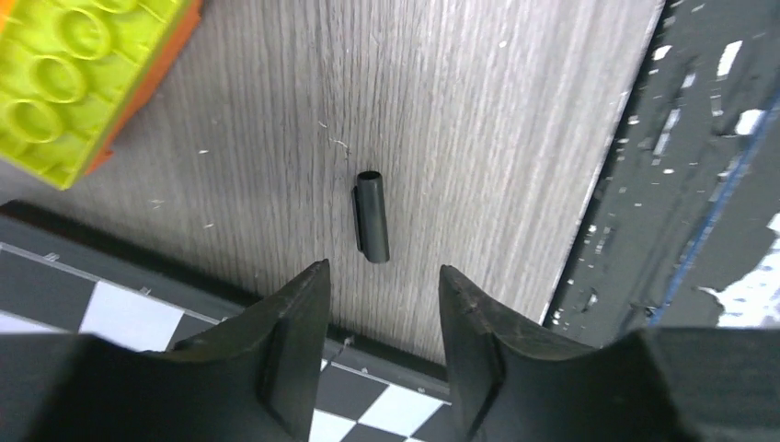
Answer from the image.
(1) State which way the green-and-orange toy brick located at (x=74, y=74) must move sideways for it to be horizontally centred in the photo.
A) left
B) right
Solution: B) right
(2) Compared to the green-and-orange toy brick located at (x=74, y=74), is the black cap located at (x=372, y=219) down or up on screen?
A) down
B) up
Solution: A) down
(3) Can you tell me if the green-and-orange toy brick located at (x=74, y=74) is right or left of the black cap located at (x=372, y=219) in this shot?
A) right
B) left
Solution: B) left
(4) in terms of distance from the camera, is the black cap located at (x=372, y=219) farther or closer than the green-and-orange toy brick located at (x=74, y=74)?
A) closer
B) farther
Solution: B) farther
